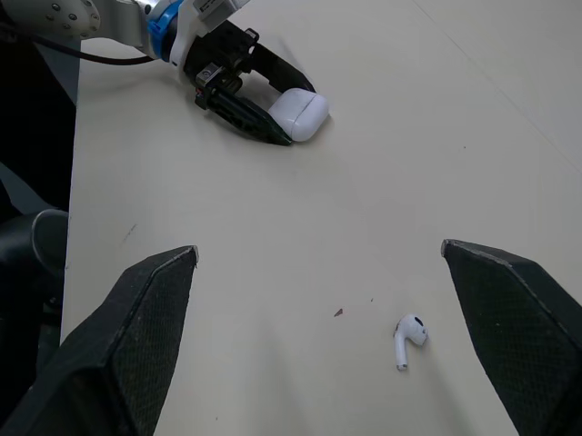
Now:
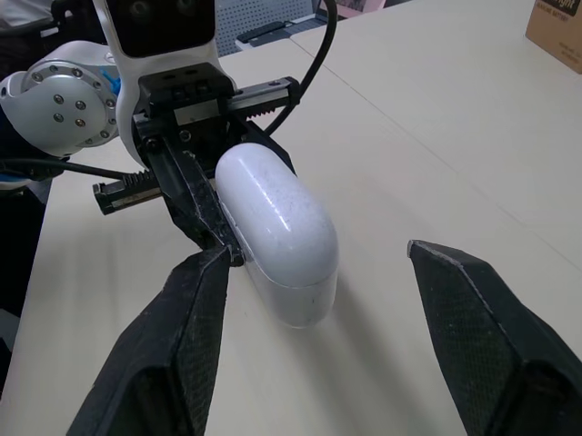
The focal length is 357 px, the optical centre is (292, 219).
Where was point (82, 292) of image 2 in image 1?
[150, 104]
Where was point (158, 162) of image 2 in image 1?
moved
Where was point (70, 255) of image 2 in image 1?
[132, 73]
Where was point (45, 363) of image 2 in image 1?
[124, 153]
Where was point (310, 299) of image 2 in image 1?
moved
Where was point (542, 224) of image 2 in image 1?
[564, 111]
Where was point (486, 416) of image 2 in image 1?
on the gripper
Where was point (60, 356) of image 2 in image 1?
[138, 149]
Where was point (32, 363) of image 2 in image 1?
[112, 151]
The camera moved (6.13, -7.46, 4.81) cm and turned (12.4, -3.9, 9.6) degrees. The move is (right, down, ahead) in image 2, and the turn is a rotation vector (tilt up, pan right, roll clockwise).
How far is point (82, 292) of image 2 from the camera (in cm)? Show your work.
In image 1: (150, 104)
Lens distortion: small
Without the rotation = (150, 104) rotated by (-12.4, 3.9, -9.6) degrees = (172, 208)
Parallax in x = 172 - 82 = 90 px
Pixels from centre = 172 - 292 = -120 px
Depth = (focal length · move right - pixels from centre · move ahead) / parallax = (357 · 6.13 - (-120) · 4.81) / 90 = (2188.41 - (-577.2)) / 90 = 2765.61 / 90 = 30.7 cm
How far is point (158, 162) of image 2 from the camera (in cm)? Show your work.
In image 1: it moved, so can't triangulate
Depth ≈ 14.5 cm
